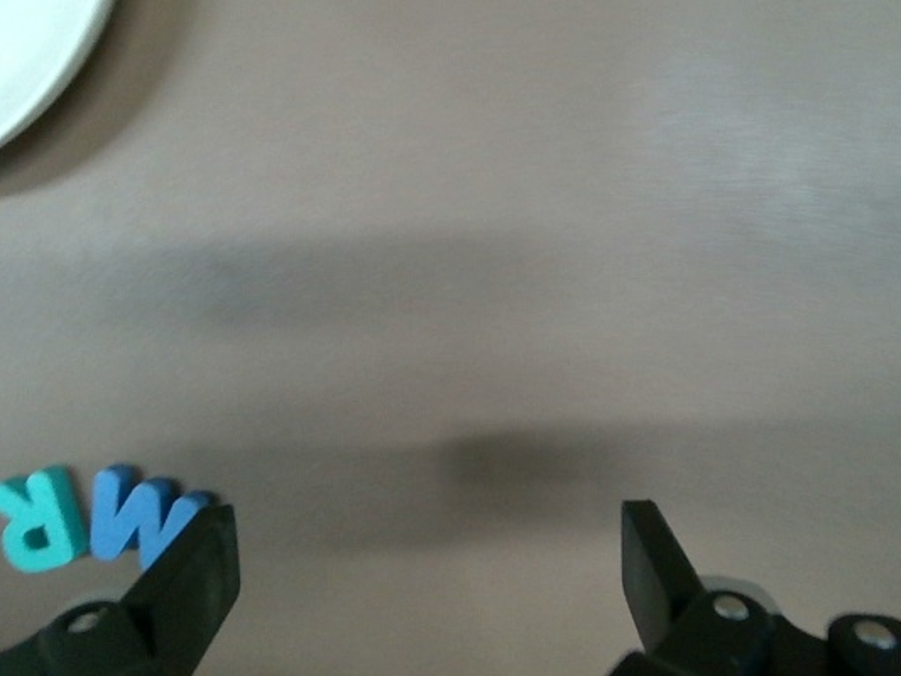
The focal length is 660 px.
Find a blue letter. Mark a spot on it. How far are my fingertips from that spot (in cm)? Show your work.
Where the fingertips would meet: at (430, 511), depth ≈ 16.4 cm
Blue letter: at (43, 536), depth ≈ 23.6 cm
Forward = object depth - fingertip depth = 23.6 - 16.4 = 7.2 cm
Right of the fingertips ≈ -14.6 cm
Down from the fingertips ≈ 3.6 cm
Straight-line distance = sqrt(forward^2 + right^2 + down^2) = sqrt(7.2^2 + (-14.6)^2 + 3.6^2) = 16.7 cm
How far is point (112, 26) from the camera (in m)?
0.222
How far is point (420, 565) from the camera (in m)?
0.224
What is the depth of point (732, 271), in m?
0.207
